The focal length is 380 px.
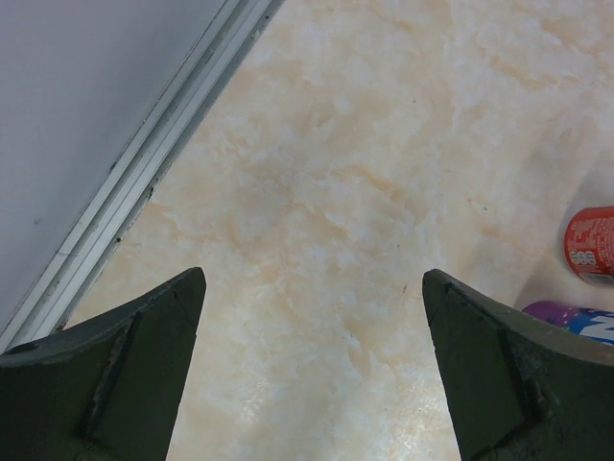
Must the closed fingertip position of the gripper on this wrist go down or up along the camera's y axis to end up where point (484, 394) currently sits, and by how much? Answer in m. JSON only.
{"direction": "down", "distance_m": 0.023}

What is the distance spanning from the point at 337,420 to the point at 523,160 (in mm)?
256

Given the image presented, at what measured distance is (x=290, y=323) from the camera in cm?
29.6

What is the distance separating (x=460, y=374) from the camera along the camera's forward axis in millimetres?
111

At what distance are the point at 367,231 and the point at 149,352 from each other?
22.0 centimetres

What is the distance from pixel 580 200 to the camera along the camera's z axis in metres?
0.303

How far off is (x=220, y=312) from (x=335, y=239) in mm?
108

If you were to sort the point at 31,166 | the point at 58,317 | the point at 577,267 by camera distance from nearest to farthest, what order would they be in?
the point at 31,166 → the point at 577,267 → the point at 58,317

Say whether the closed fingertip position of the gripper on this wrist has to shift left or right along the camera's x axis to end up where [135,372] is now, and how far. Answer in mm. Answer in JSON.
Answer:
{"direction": "left", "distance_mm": 46}

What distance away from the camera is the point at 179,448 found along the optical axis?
289 mm

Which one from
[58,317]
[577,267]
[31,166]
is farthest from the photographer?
[58,317]

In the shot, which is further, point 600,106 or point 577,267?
point 600,106

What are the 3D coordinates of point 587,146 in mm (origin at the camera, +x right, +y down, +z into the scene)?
(227, -70, 305)

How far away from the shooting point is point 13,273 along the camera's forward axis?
0.298 m

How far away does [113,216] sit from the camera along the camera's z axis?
0.310 meters

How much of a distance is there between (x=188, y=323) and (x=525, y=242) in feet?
0.900

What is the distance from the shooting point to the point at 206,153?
304mm

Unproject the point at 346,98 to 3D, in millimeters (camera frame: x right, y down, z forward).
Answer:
(29, -109, 307)

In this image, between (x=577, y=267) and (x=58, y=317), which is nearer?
(x=577, y=267)

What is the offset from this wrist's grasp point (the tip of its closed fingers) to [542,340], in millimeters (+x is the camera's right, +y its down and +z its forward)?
(47, 4, -71)

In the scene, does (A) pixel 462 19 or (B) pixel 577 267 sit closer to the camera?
(B) pixel 577 267

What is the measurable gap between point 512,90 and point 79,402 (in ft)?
1.152

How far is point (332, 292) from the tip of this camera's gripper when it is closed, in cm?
15.2

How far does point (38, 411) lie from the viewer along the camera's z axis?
0.062 m

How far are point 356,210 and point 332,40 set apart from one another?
0.144 m

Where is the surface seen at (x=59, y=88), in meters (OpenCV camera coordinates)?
(-0.167, -0.094, 0.244)

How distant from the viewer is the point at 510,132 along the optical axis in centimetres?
30.6
